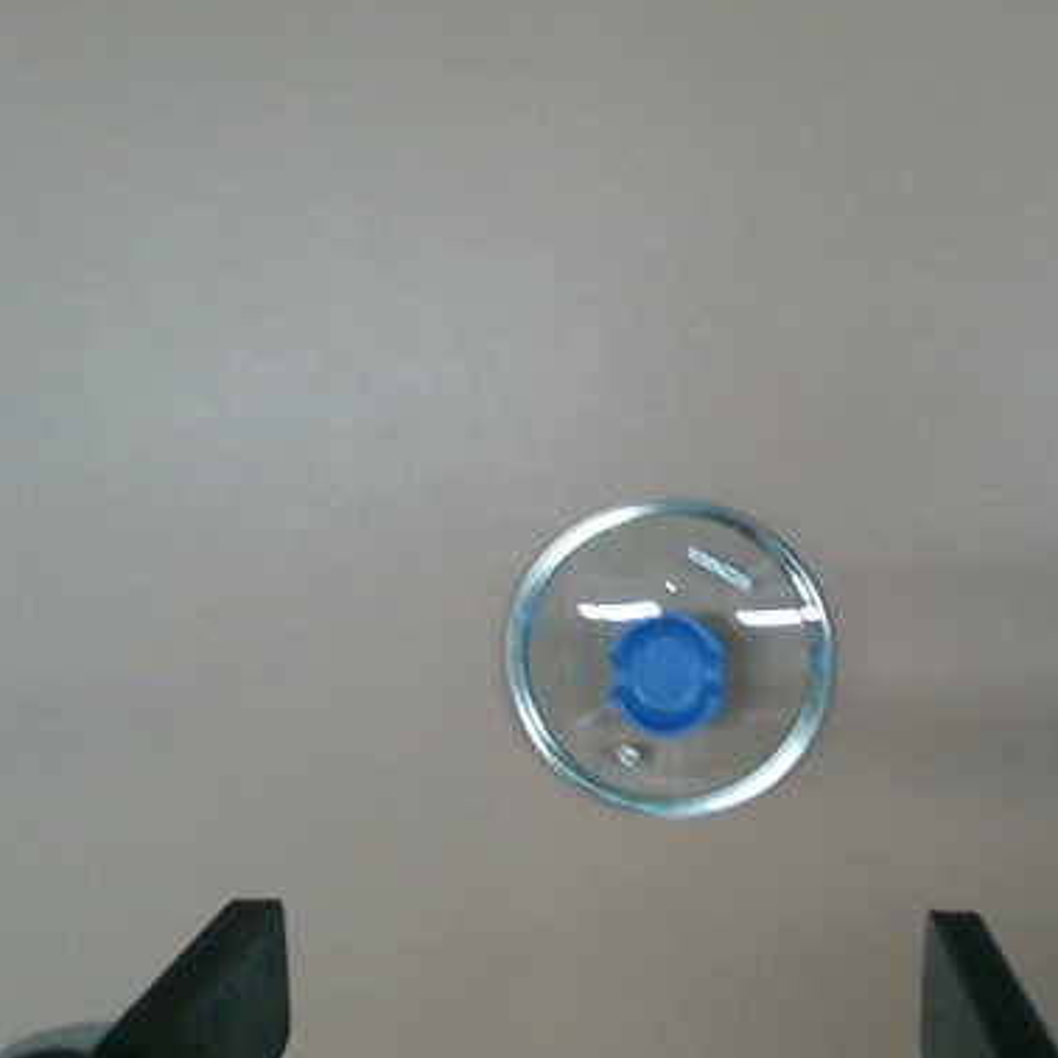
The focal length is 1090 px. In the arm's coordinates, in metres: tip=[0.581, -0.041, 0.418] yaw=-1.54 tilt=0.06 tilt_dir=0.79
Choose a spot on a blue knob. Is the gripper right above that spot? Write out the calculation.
Blue knob: at (670, 684)
Spot straight below the gripper: (684, 655)
Error right in the image ≈ -0.006 m
Error up in the image ≈ -0.014 m
Image right, in the arm's axes = (cos(yaw), sin(yaw)) = (cos(-1.54), sin(-1.54)) = (0.031, -1.000)
Image up, in the arm's axes = (-sin(yaw), cos(yaw)) = (1.000, 0.031)
Move = error right × image right + error up × image up = -0.006 × (0.031, -1.000) + (-0.014) × (1.000, 0.031) = (-0.014, 0.006) m
New position = tip + move = (0.581, -0.041) + (-0.014, 0.006) = (0.567, -0.035) m
Distance to move = √((-0.014)² + 0.006²) = 0.015 m
Lined up (within 0.02 m)? 0.015 < 0.02, so yes
